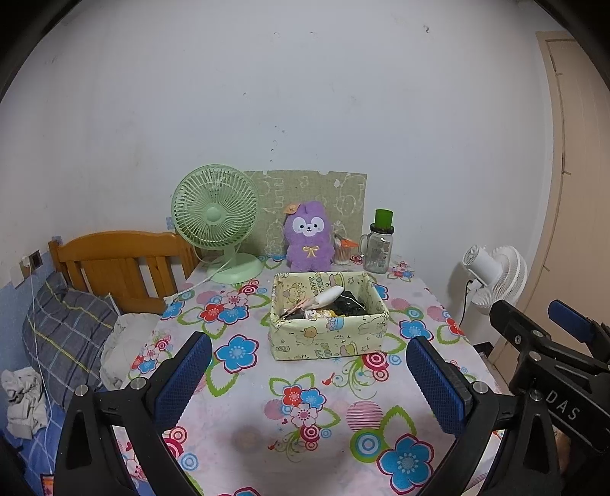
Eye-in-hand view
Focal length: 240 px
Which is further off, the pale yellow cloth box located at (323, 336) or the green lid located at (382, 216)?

The green lid lies farther out.

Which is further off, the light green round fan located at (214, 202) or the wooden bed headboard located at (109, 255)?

The wooden bed headboard lies farther out.

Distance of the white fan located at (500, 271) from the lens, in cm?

Close to 65.8 cm.

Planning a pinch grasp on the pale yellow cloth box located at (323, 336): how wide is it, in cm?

Somewhere near 19.5 cm.

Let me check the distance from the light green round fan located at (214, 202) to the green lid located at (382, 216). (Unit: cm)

About 44.7 cm apart.

